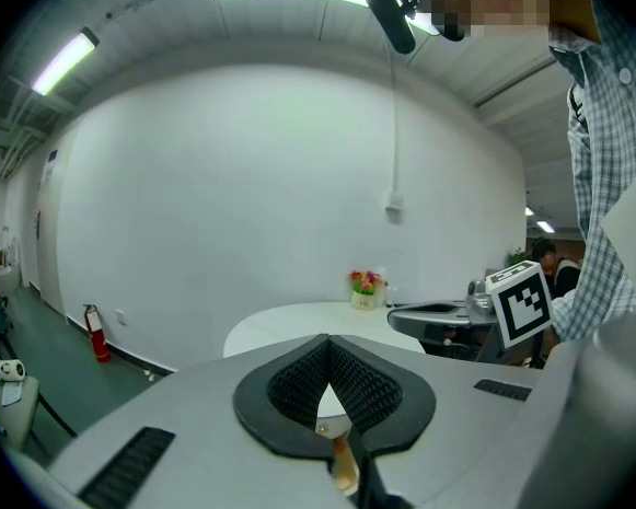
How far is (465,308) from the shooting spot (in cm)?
16.4

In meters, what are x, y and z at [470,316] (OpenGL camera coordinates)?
(0.174, -0.072, -0.140)

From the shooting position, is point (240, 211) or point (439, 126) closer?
point (240, 211)

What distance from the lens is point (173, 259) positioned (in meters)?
0.717

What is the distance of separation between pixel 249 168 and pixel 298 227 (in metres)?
0.385

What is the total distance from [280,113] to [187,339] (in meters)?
1.367

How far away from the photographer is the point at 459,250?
0.915 meters

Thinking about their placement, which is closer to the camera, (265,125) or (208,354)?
(265,125)

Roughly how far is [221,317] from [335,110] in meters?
1.289

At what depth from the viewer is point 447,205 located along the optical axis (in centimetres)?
87.5

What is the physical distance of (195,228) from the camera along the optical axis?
2.364 ft

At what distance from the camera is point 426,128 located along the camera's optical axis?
2.669ft

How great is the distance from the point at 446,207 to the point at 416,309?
3.388 ft

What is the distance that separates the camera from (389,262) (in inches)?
33.67

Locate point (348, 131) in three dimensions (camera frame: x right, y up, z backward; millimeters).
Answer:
(160, 665, -766)

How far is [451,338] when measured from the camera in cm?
14.5

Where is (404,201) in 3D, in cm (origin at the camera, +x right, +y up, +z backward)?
(48.3, 29.7, -83.7)

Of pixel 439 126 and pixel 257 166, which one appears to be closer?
pixel 257 166

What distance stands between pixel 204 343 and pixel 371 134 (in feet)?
4.975

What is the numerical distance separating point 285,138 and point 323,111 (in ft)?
0.906

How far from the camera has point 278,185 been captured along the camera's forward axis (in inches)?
29.70
